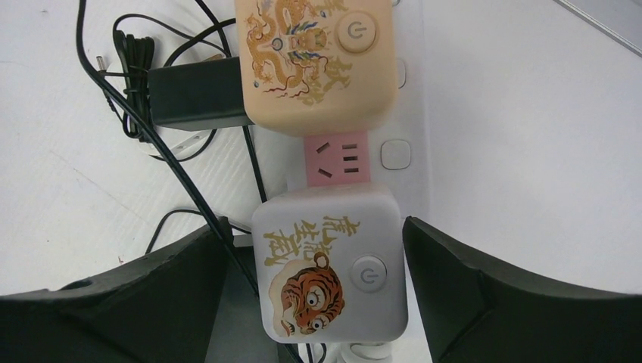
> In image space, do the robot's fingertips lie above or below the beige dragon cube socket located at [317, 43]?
below
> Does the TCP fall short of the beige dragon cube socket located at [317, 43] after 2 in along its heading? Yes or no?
no
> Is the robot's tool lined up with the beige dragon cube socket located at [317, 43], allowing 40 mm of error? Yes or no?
no
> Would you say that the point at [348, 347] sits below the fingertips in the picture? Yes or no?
yes
